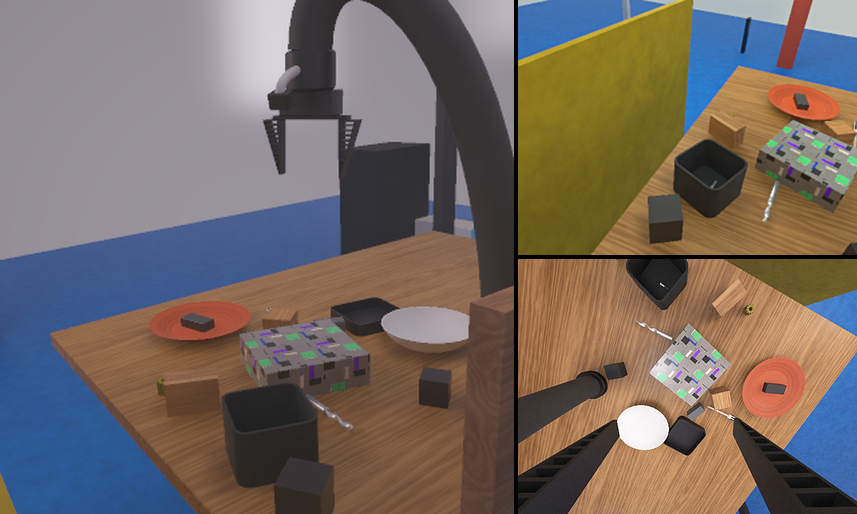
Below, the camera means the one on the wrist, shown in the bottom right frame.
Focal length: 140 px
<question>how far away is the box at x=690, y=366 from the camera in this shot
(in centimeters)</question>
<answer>Approximately 39 centimeters</answer>
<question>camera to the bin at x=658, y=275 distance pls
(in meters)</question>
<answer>Approximately 0.36 meters</answer>
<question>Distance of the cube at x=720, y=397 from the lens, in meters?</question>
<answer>Approximately 0.42 meters</answer>
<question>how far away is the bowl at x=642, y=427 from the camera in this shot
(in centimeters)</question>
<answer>Approximately 49 centimeters</answer>
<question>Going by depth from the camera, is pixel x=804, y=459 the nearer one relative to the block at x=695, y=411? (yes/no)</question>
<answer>No</answer>
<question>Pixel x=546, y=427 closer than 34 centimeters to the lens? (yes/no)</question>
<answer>No</answer>
